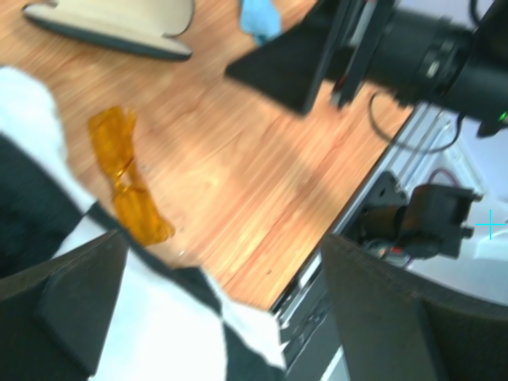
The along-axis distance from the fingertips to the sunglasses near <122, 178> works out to 15.5 cm.
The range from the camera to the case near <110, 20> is 37.1 cm.
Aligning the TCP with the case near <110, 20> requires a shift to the left.
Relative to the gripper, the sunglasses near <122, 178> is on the left.
